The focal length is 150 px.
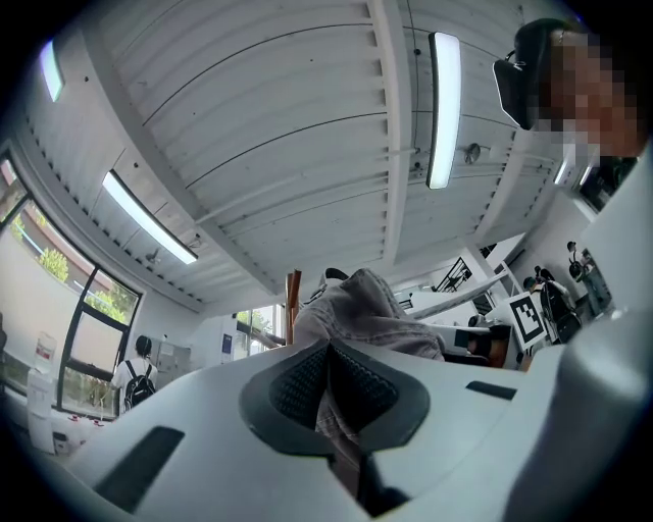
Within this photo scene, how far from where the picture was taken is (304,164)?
120.0cm

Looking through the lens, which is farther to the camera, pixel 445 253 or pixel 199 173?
pixel 445 253

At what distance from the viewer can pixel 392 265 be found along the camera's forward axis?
7.819ft

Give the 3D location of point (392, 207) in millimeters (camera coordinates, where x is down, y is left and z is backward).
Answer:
(-581, -699, -1559)

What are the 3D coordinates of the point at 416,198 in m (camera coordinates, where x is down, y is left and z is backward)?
(-0.753, -1.066, -1.633)

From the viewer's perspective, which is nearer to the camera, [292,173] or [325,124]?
[325,124]

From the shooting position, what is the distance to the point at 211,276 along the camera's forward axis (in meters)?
2.146

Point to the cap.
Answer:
(529, 71)

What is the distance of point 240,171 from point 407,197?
69.31 inches

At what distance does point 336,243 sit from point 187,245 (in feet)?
6.387

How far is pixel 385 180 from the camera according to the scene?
1.411m

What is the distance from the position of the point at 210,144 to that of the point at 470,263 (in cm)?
388.0

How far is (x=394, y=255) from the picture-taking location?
2.181 metres

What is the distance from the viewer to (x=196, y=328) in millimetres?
2457

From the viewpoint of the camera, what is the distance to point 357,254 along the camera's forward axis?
2.297 meters

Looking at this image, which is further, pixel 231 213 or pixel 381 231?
pixel 381 231

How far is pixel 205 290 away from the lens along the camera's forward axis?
2.398 m

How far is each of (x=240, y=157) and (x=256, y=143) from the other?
186 millimetres
